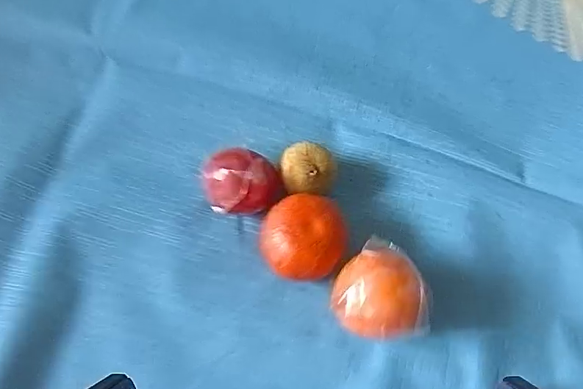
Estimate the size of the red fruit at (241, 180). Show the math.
True size ≈ 3.4 cm
Edges: (202, 180), (281, 180)
Size in the image = 281 - 202 = 79 px
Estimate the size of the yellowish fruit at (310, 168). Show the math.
True size ≈ 2.5 cm
Edges: (280, 168), (336, 168)
Size in the image = 336 - 280 = 56 px
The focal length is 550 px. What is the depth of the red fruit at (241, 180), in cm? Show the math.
Distance = focal length · true size / size in the image = 550 · 3.4 / 79 = 23.7 cm
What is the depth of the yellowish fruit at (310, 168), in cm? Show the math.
Distance = focal length · true size / size in the image = 550 · 2.5 / 56 = 24.6 cm
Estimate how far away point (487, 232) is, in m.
0.26
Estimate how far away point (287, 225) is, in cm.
22.4
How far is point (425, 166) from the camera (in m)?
0.27
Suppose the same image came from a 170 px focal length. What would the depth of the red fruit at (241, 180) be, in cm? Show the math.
Distance = focal length · true size / size in the image = 170 · 3.4 / 79 = 7.3 cm
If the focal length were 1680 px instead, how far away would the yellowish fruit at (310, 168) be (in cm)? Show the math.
Distance = focal length · true size / size in the image = 1680 · 2.5 / 56 = 75.0 cm
